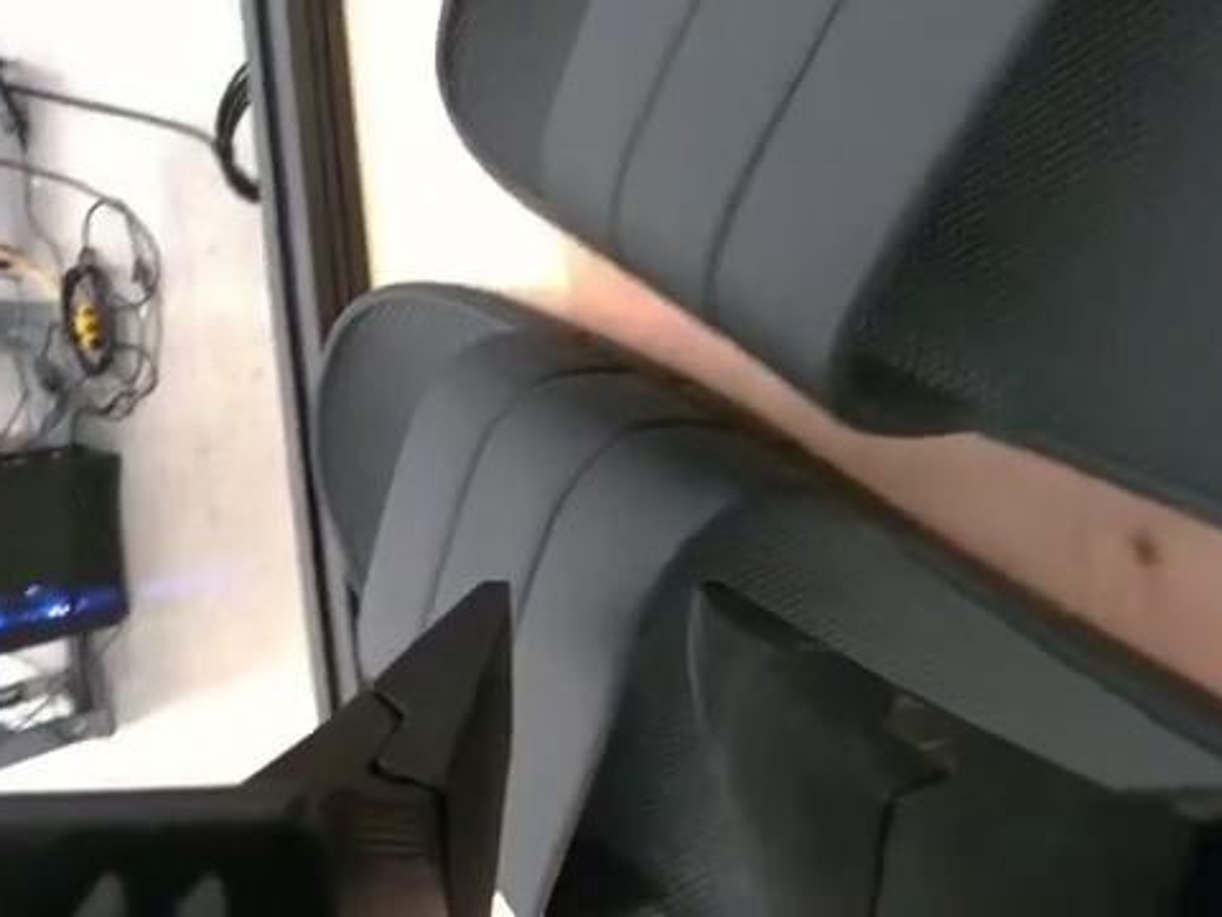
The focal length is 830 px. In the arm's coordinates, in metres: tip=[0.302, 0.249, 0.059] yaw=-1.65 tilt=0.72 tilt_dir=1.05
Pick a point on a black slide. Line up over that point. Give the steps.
Black slide: pixel (543, 485)
Going straight down, the gripper lands at: (599, 610)
Error right in the picture ≈ -0.010 m
Error up in the picture ≈ 0.016 m
Picture right, in the arm's axes = (cos(yaw), sin(yaw)) = (cos(-1.65), sin(-1.65)) = (-0.079, -0.997)
Picture up, in the arm's axes = (-sin(yaw), cos(yaw)) = (0.997, -0.079)
Move = error right · picture right + error up · picture up = -0.010 · (-0.079, -0.997) + 0.016 · (0.997, -0.079) = (0.017, 0.009) m
Goal = tip + move = (0.302, 0.249) + (0.017, 0.009) = (0.319, 0.258) m
Length of the move = √(0.017² + 0.009²) = 0.019 m
Lined up already (within 0.02 m)? 0.019 < 0.02, so yes
